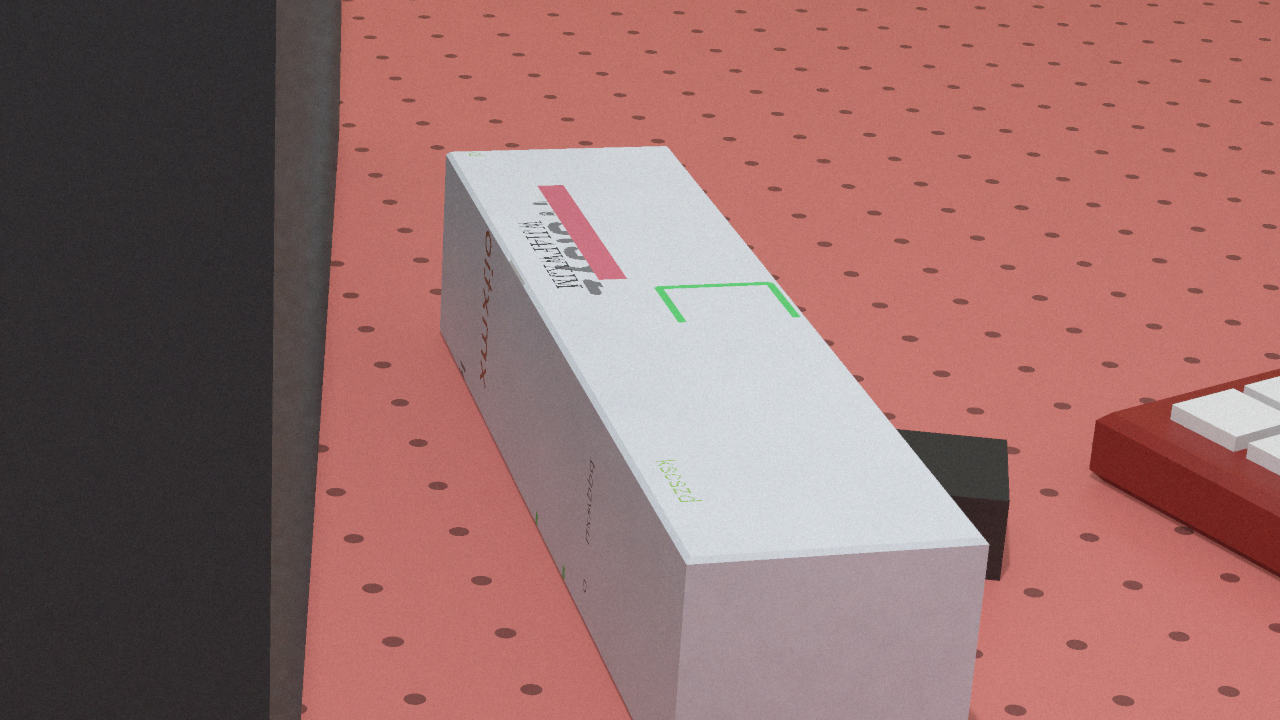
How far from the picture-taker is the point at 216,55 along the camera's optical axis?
0.841ft

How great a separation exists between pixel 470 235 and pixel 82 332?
0.267 metres

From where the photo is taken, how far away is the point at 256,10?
25.5 centimetres

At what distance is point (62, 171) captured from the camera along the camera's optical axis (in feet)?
0.852

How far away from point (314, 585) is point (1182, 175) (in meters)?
0.305

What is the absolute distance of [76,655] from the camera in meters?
0.280

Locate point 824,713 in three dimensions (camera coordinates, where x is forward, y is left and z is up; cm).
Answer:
(41.0, -2.7, -5.2)

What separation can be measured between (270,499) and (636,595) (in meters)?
0.153

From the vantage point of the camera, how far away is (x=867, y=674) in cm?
40.9

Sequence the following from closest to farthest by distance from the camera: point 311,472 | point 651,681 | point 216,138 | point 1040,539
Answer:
point 216,138 < point 651,681 < point 311,472 < point 1040,539

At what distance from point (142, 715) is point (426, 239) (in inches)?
13.35

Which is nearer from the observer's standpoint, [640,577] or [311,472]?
[640,577]

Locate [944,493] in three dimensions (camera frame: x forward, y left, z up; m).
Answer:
(0.419, -0.046, -0.020)

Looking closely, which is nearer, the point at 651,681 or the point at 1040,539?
the point at 651,681

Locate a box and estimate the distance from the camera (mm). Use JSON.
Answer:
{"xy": [700, 451], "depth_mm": 428}

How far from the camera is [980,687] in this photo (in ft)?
1.460

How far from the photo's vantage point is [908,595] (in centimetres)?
40.6

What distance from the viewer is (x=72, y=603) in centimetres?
27.7
